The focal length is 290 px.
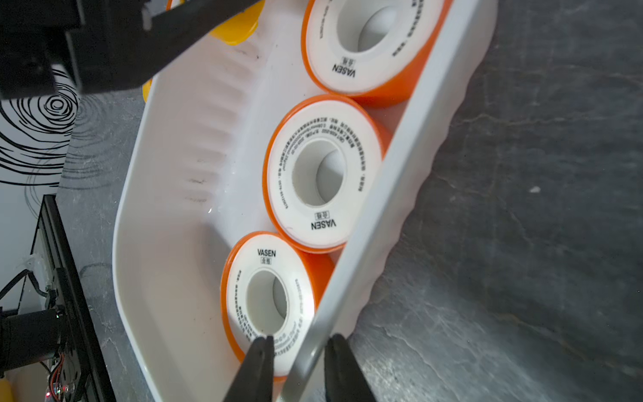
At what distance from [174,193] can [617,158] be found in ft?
0.723

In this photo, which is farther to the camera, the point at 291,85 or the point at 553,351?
the point at 291,85

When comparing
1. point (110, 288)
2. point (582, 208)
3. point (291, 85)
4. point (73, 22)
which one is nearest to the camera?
point (73, 22)

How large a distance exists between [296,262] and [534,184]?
102 millimetres

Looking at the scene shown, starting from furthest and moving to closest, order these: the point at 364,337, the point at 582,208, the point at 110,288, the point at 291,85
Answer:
1. the point at 110,288
2. the point at 291,85
3. the point at 364,337
4. the point at 582,208

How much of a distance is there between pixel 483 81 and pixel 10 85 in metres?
0.162

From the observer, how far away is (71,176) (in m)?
0.465

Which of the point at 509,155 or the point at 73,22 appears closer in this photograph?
the point at 73,22

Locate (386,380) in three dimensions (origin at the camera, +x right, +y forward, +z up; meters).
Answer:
(0.030, 0.145, -0.079)

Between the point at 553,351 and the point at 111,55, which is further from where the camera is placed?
the point at 553,351

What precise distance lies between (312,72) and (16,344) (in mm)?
493

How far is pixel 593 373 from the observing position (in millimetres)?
107

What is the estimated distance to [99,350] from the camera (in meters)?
0.351

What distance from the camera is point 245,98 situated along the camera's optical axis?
19.9 cm

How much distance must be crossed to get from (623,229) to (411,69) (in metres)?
0.087

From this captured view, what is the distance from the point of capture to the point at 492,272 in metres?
0.124

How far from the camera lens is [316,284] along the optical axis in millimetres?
136

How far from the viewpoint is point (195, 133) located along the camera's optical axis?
0.189m

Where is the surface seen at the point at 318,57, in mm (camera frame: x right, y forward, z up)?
(-2, 143, 68)

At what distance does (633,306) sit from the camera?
103mm

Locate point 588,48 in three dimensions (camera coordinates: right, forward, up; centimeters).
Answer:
(9.6, 11.0, 5.2)

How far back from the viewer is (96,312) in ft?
1.170

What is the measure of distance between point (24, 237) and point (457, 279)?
817 millimetres
